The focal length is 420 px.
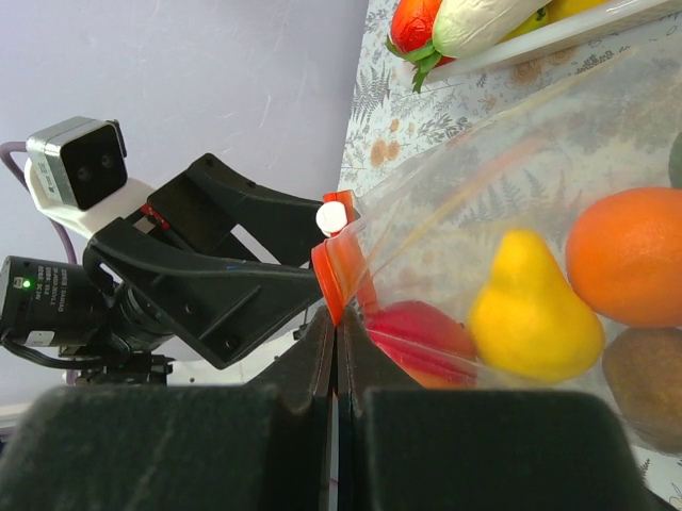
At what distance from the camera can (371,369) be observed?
8.8 cm

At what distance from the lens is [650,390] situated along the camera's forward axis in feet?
0.76

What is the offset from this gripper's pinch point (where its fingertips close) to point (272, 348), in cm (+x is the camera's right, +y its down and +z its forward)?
(-9.1, 9.9, 41.1)

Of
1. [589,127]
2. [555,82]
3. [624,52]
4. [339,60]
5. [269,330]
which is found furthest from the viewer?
[339,60]

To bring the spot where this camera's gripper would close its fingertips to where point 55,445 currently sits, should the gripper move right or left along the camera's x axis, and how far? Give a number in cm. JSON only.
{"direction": "left", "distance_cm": 2.0}

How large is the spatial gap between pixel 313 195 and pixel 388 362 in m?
0.76

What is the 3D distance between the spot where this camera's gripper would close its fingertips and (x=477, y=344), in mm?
119

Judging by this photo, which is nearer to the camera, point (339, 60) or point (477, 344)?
point (477, 344)

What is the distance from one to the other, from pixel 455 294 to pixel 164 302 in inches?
6.29

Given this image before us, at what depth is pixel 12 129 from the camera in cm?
58.6

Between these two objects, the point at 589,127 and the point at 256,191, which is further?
the point at 589,127

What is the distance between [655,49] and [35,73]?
0.73 metres

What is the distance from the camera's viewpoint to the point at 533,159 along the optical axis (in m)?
0.32

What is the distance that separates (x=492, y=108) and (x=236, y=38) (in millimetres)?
446

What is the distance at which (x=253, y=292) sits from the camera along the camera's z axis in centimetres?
21.2

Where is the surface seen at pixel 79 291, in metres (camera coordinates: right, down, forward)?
(-0.171, 0.020, 0.270)

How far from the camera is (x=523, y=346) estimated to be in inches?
8.83

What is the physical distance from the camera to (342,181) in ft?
2.58

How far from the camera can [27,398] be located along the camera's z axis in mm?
734

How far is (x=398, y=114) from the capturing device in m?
0.64

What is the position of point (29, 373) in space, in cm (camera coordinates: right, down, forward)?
(-54.6, 19.8, 72.4)

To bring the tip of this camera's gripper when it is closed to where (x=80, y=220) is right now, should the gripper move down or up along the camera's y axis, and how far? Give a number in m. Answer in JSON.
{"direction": "up", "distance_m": 0.041}

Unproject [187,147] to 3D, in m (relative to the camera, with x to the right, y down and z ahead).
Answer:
(-0.260, -0.190, 0.701)

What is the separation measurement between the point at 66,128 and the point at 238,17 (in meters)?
0.54

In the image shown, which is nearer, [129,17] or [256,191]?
[256,191]

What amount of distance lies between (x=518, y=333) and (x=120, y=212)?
9.28 inches

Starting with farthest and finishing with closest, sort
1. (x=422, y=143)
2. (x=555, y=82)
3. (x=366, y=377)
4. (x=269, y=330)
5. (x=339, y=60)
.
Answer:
(x=339, y=60)
(x=422, y=143)
(x=555, y=82)
(x=269, y=330)
(x=366, y=377)
